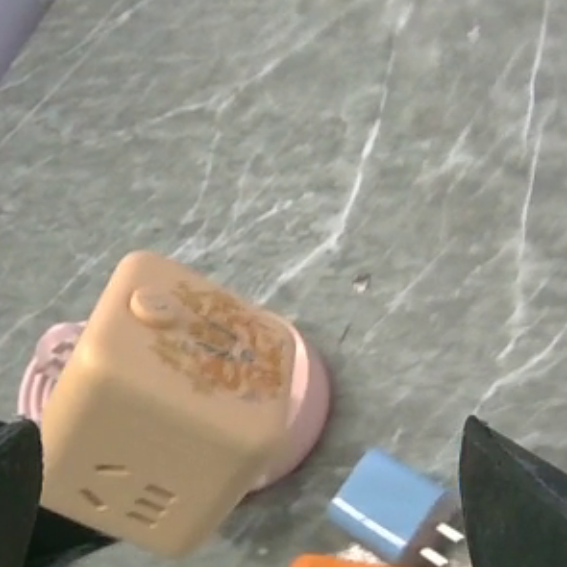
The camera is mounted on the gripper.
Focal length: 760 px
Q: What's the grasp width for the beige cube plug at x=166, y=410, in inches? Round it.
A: 2 in
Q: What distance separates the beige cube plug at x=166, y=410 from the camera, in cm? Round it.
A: 18 cm
